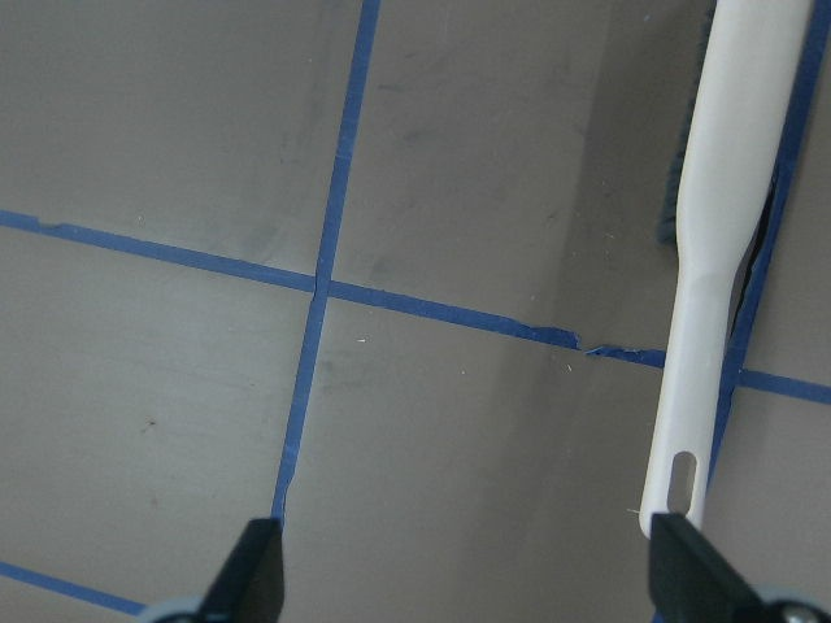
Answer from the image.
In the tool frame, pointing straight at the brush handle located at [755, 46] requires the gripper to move up.
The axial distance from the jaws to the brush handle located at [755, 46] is 12.1 centimeters.
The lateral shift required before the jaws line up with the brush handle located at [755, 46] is 13.8 centimeters right.
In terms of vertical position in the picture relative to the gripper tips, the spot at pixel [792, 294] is further up.
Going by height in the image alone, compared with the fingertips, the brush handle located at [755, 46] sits higher.
